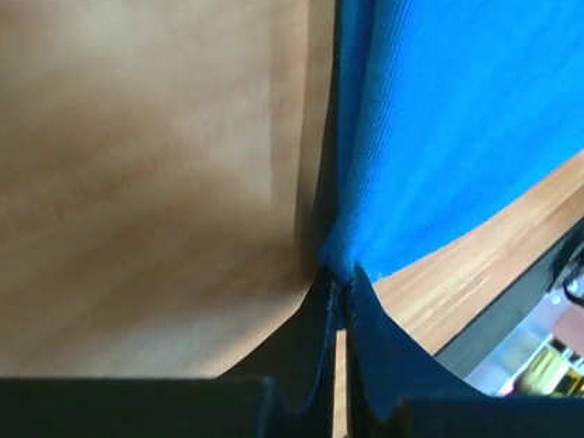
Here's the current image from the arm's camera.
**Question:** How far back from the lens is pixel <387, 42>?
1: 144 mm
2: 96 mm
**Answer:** 2: 96 mm

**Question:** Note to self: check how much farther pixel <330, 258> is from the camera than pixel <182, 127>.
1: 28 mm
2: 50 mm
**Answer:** 2: 50 mm

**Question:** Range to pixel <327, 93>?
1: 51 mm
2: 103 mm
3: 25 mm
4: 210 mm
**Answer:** 2: 103 mm

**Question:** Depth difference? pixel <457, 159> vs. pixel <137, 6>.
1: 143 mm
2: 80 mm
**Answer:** 2: 80 mm

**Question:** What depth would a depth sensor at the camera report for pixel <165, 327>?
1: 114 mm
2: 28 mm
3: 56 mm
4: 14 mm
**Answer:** 1: 114 mm

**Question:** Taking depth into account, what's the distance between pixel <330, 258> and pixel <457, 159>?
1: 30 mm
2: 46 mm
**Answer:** 2: 46 mm

